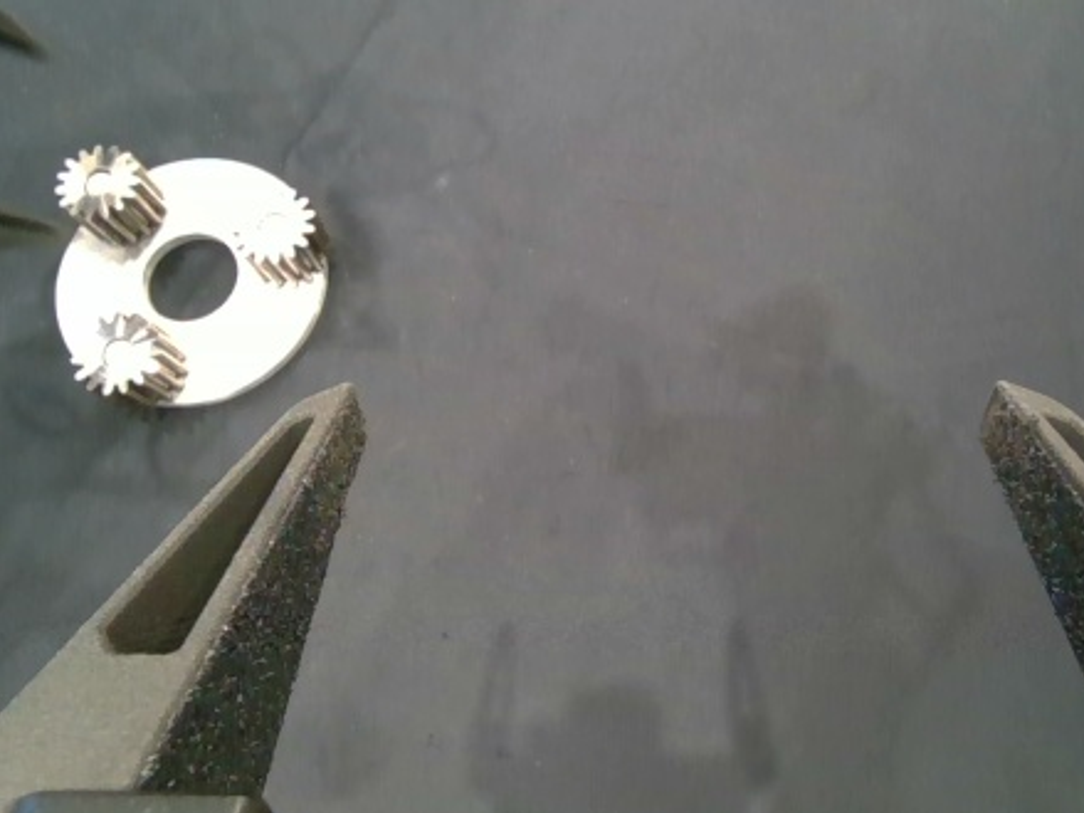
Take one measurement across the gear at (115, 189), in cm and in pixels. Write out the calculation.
Real size ≈ 4.4 cm
Opposite edges: (83, 226), (140, 162)
Size in pixels = √((140 − 83)² + (226 − 162)²) = 86 px
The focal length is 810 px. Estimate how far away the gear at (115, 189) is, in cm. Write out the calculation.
Depth = focal length × real size / size in pixels = 810 × 4.4 / 86 = 41.4 cm
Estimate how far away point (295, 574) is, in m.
0.10
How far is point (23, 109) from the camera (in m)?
0.45
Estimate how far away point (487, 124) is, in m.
0.45
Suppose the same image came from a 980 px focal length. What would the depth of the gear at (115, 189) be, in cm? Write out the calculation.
Depth = focal length × real size / size in pixels = 980 × 4.4 / 86 = 50.1 cm
